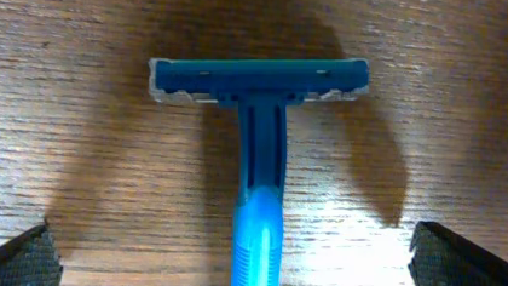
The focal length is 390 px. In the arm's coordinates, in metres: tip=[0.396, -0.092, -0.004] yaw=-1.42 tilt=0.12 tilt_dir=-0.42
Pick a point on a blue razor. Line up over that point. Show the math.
Blue razor: at (255, 86)
Going straight down, the gripper lands at: (235, 245)
Offset right in the picture: about 0.003 m
Offset up in the picture: about 0.043 m
Picture right, in the arm's axes = (cos(yaw), sin(yaw)) = (cos(-1.42), sin(-1.42)) = (0.150, -0.989)
Picture up, in the arm's axes = (-sin(yaw), cos(yaw)) = (0.989, 0.150)
Move = offset right * picture right + offset up * picture up = 0.003 * (0.150, -0.989) + 0.043 * (0.989, 0.150) = (0.043, 0.003) m
Target = tip + move = (0.396, -0.092) + (0.043, 0.003) = (0.439, -0.089) m
Length of the move = sqrt(0.043^2 + 0.003^2) = 0.043 m
Lined up before the move (within 0.02 m)? 0.043 >= 0.02, so no
